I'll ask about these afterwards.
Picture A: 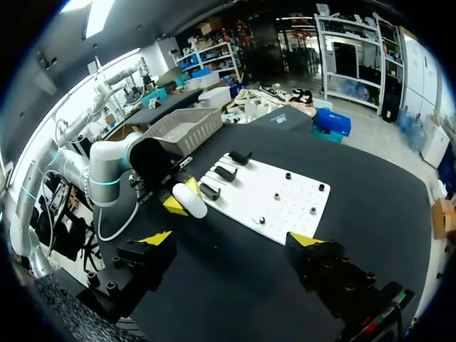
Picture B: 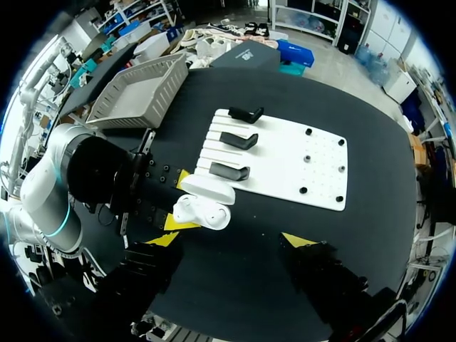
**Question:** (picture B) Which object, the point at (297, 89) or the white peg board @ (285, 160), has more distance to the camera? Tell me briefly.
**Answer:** Looks like the point at (297, 89).

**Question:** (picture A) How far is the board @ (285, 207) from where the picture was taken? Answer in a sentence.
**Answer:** The camera is 27.8 centimeters from the board @ (285, 207).

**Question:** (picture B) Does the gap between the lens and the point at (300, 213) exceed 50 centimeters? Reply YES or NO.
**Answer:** NO

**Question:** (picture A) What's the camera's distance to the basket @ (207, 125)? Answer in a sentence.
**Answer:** It's about 52.8 centimeters away.

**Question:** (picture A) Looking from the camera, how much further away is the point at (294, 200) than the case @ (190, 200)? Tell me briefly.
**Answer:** 9.7 centimeters.

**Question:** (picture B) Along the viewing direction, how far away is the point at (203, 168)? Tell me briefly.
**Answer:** Estimated at 28.0 centimeters.

